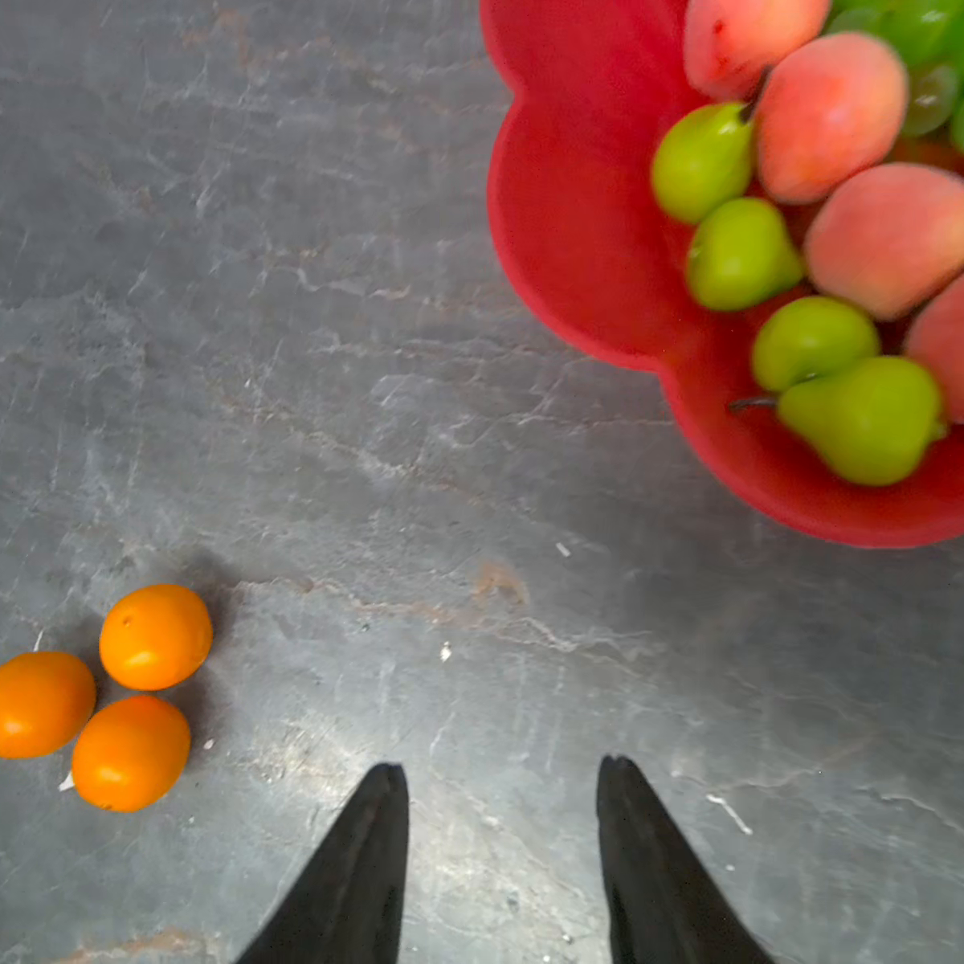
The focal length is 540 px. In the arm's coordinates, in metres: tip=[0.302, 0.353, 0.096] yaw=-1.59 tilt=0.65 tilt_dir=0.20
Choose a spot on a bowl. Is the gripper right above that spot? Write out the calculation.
Bowl: at (579, 250)
Going straight down, the gripper lands at: (547, 689)
Error right in the picture ≈ 0.014 m
Error up in the picture ≈ 0.127 m
Picture right, in the arm's axes = (cos(yaw), sin(yaw)) = (cos(-1.59), sin(-1.59)) = (-0.019, -1.000)
Picture up, in the arm's axes = (-sin(yaw), cos(yaw)) = (1.000, -0.019)
Move = error right * picture right + error up * picture up = 0.014 * (-0.019, -1.000) + 0.127 * (1.000, -0.019) = (0.127, -0.016) m
New position = tip + move = (0.302, 0.353) + (0.127, -0.016) = (0.429, 0.337) m
Length of the move = sqrt(0.127^2 + (-0.016)^2) = 0.128 m
Lined up (within 0.02 m)? 0.128 >= 0.02, so no
